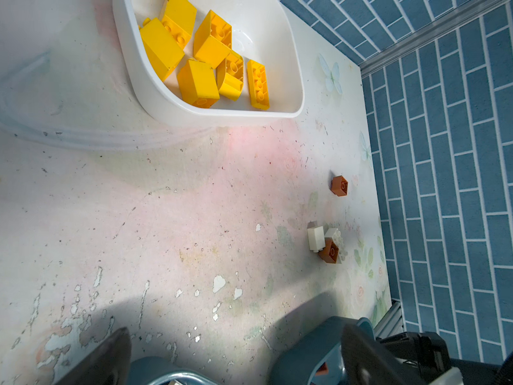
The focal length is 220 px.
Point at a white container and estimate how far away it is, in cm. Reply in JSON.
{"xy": [264, 42], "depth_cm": 34.4}
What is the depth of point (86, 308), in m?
0.189
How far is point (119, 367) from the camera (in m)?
0.083
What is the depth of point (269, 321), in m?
0.328
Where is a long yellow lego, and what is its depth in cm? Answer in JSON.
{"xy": [195, 76], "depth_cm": 24.4}
